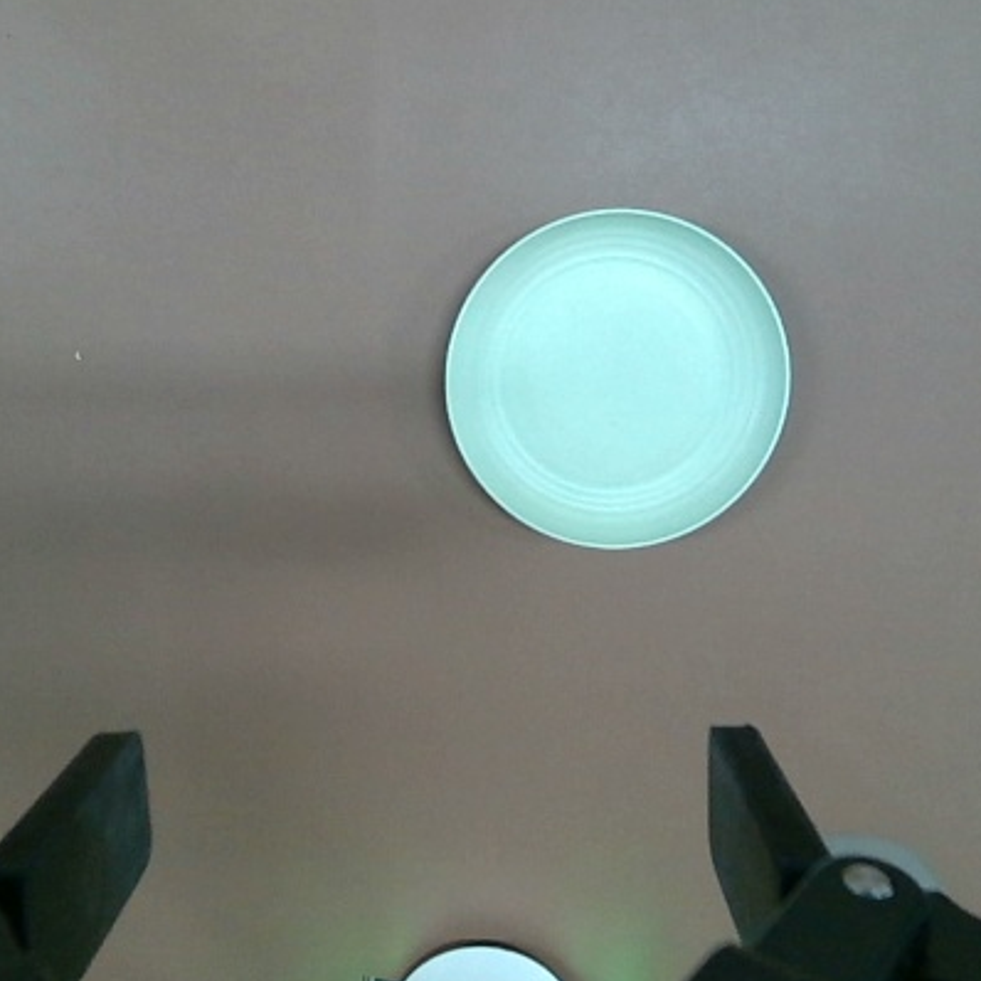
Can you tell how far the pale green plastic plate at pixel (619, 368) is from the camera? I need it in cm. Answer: 63.4 centimeters.
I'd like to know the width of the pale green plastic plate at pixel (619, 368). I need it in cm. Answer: 22.3 centimeters.
